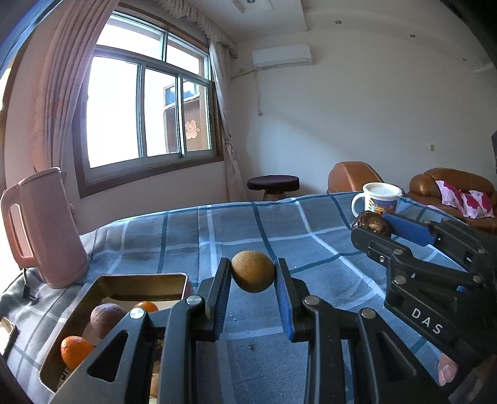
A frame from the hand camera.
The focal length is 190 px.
- Starting at the camera, which would the arm touch after the longer straight move, the brownish fruit at (252, 269) or the printed mug?
A) the printed mug B) the brownish fruit
- A) the printed mug
- If a person described the brownish fruit at (252, 269) as being to the left of the printed mug here, did they make an error?
A) yes B) no
- B) no
- Which would survive longer if the image were gradually cropped from the left: the printed mug or the brownish fruit at (252, 269)?
A) the printed mug B) the brownish fruit
- A) the printed mug
